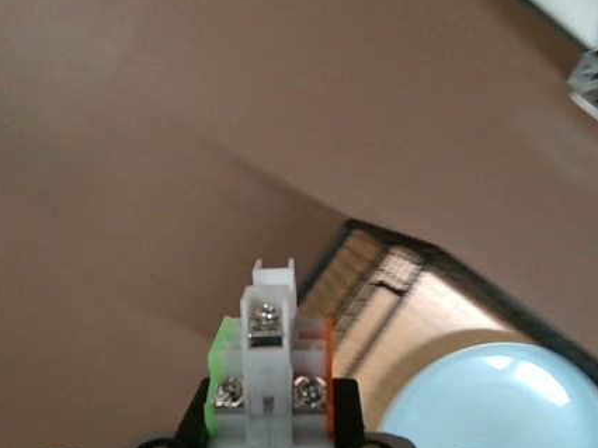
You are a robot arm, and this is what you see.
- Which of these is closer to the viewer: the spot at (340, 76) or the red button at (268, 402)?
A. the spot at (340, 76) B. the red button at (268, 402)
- B
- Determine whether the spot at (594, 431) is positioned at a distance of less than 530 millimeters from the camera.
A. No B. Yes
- B
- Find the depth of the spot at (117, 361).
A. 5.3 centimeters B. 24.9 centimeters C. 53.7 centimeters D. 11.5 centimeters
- C
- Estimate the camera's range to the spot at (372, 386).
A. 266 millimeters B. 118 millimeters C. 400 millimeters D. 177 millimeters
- C
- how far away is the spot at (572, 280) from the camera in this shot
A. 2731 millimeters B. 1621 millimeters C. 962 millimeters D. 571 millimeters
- D
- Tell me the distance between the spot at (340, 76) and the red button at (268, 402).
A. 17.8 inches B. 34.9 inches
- A
